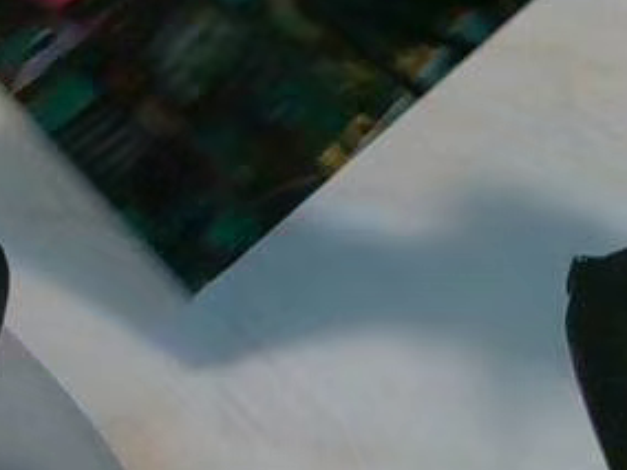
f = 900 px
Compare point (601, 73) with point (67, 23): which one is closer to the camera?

point (67, 23)

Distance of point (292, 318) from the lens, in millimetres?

approximately 335 mm

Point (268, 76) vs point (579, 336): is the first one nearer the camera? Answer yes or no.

no

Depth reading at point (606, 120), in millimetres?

approximately 409 mm

